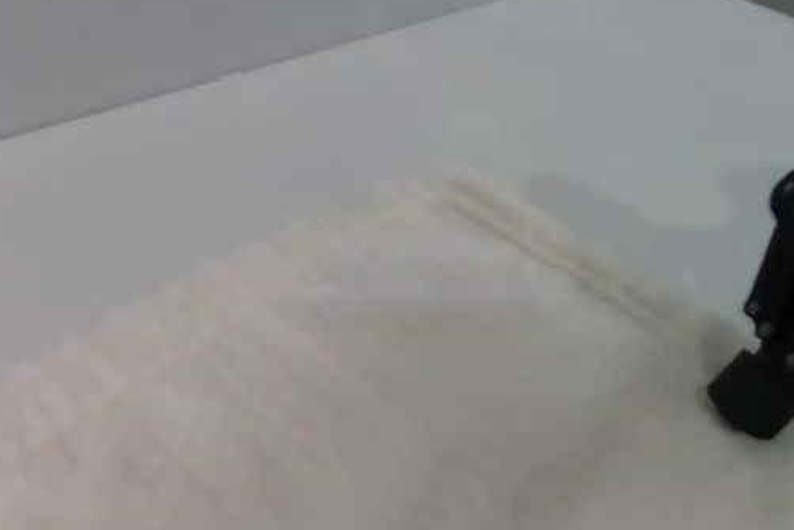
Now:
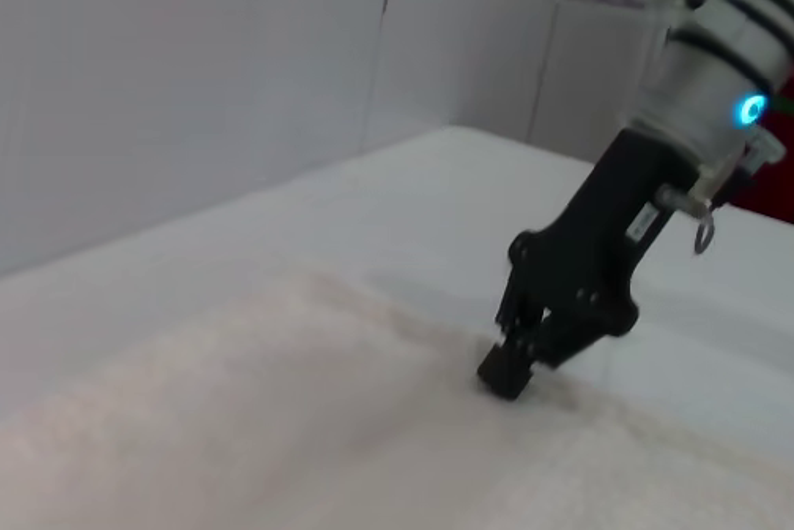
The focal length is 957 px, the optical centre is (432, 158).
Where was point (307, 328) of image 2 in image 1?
[444, 272]
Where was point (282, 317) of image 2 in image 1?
[409, 250]
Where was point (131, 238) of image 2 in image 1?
[211, 100]
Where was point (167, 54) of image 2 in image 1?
out of view
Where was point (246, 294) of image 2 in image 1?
[359, 204]
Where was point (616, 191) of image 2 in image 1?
out of view
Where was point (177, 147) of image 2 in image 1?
out of view
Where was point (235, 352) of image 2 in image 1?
[337, 307]
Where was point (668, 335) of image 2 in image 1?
out of view
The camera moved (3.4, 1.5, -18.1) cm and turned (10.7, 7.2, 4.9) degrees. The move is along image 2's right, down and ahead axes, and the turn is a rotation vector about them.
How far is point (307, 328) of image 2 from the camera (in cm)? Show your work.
Same point in image 1: (444, 272)
Lens distortion: small
Without the rotation = (444, 272) rotated by (-10.7, -7.2, -4.9) degrees = (339, 465)
Parallax in y = 465 - 328 = 137 px
Pixels from centre = 465 - 158 = 307 px
Depth = (focal length * move down - pixels from centre * move ahead) / parallax = (957 * 1.5 - 307 * (-18.1)) / 137 = (1435.5 - (-5556.7)) / 137 = 6992.2 / 137 = 51.0 cm
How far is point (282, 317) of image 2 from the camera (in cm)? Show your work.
Same point in image 1: (409, 250)
Lens distortion: small
Without the rotation = (409, 250) rotated by (-10.7, -7.2, -4.9) degrees = (301, 445)
Parallax in y = 445 - 317 = 128 px
Pixels from centre = 445 - 158 = 287 px
Depth = (focal length * move down - pixels from centre * move ahead) / parallax = (957 * 1.5 - 287 * (-18.1)) / 128 = (1435.5 - (-5194.7)) / 128 = 6630.2 / 128 = 51.8 cm
